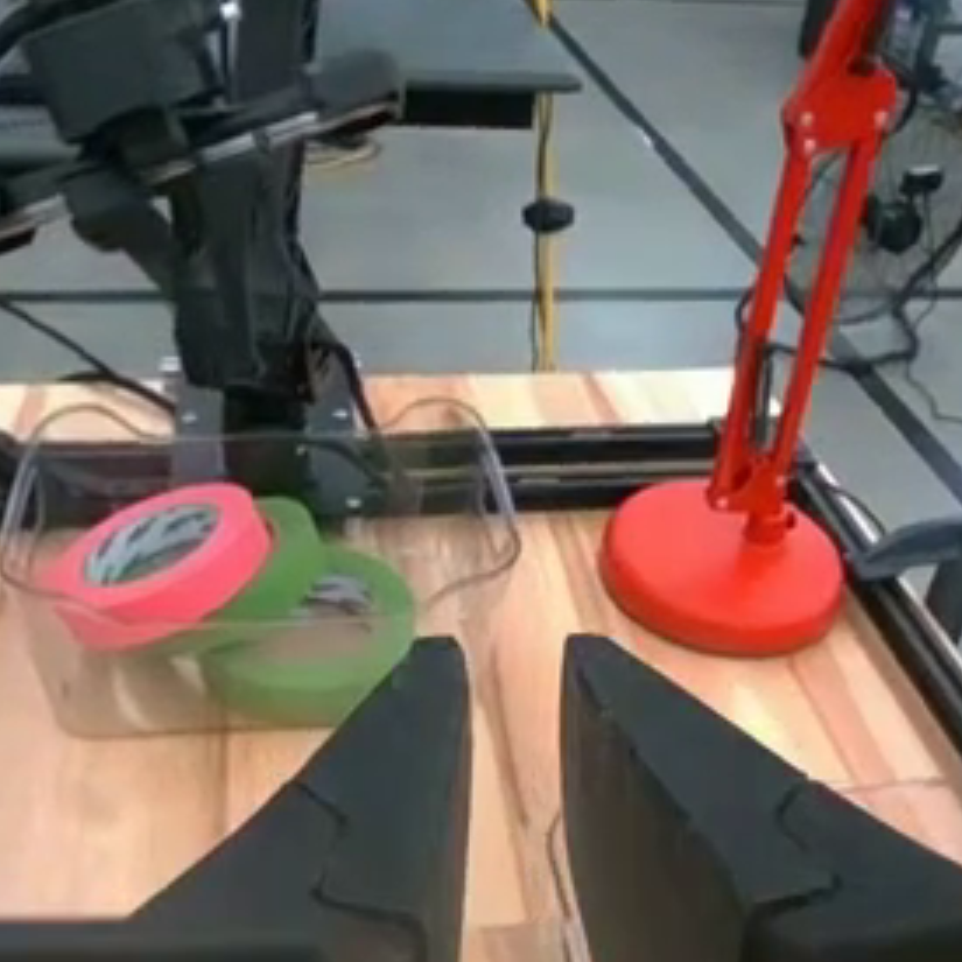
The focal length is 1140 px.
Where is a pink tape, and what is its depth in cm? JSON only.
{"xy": [152, 571], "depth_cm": 58.9}
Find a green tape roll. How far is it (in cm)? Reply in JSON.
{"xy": [299, 676], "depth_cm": 58.1}
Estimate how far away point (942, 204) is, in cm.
272.2
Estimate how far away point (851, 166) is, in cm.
56.3
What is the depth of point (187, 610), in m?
0.576
